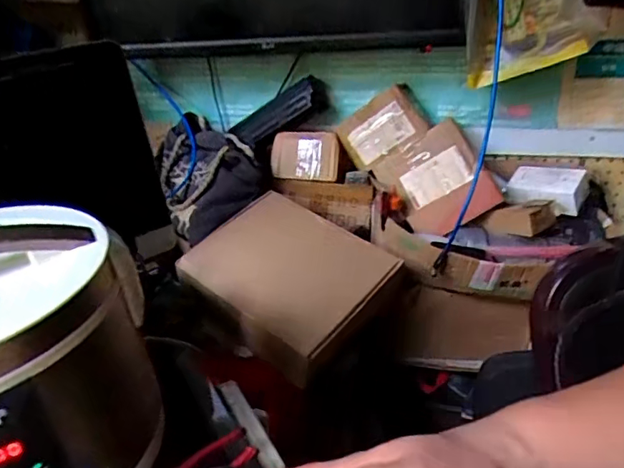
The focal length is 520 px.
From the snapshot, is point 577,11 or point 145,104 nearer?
point 577,11

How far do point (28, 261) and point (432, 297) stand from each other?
0.766 m

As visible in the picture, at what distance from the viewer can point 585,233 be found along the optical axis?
0.991m

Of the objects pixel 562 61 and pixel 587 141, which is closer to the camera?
pixel 562 61

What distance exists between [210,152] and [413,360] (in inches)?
25.08

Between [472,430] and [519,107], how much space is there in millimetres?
854

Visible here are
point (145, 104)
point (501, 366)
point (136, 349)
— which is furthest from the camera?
point (145, 104)

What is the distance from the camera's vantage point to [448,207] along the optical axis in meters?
1.039

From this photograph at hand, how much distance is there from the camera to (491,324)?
1.075 metres

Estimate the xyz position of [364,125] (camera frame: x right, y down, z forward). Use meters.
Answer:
(0.110, -0.226, 1.077)

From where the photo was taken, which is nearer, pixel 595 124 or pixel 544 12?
pixel 544 12

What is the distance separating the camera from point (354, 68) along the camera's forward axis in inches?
42.78

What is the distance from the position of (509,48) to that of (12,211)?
818mm

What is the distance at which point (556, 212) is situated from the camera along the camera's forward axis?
3.112ft

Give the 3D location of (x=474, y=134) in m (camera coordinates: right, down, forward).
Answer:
(0.353, -0.215, 1.120)

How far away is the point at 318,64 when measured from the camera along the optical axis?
3.582 ft

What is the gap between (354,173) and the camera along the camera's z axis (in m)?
1.065

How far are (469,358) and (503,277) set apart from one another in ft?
0.881

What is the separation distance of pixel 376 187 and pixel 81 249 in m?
0.687

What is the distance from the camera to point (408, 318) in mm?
1065

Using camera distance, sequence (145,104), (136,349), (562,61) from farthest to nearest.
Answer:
(145,104), (562,61), (136,349)

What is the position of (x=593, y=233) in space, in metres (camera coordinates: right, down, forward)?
(0.541, -0.001, 0.993)

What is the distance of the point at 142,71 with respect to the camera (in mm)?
1213
